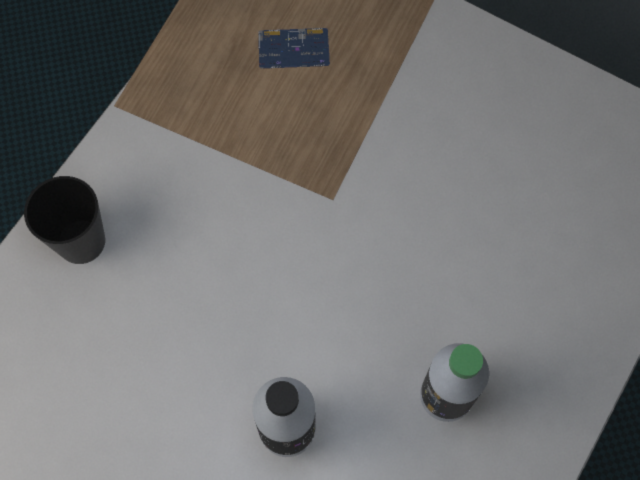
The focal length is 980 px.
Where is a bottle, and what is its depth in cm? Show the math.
Location: (454, 382)
Opposite edges: (429, 369), (479, 394)
Size in pixels = sqrt((479 - 429)^2 + (394 - 369)^2) = 56 px
Actual size ≈ 5.3 cm
Distance from the camera = focal length * actual size / size in pixels = 980 * 5.3 / 56 = 92.8 cm
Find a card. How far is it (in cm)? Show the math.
Location: (293, 48)
Opposite edges: (259, 49), (328, 46)
Size in pixels = sqrt((328 - 259)^2 + (49 - 46)^2) = 69 px
Actual size ≈ 8.5 cm
Distance from the camera = focal length * actual size / size in pixels = 980 * 8.5 / 69 = 120.7 cm
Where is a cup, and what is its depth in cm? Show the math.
Location: (66, 218)
Opposite edges: (34, 189), (104, 243)
Size in pixels = sqrt((104 - 34)^2 + (243 - 189)^2) = 88 px
Actual size ≈ 9.8 cm
Distance from the camera = focal length * actual size / size in pixels = 980 * 9.8 / 88 = 109.1 cm
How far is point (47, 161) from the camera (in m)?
1.949
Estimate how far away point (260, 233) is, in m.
1.110
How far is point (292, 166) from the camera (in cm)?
113.9
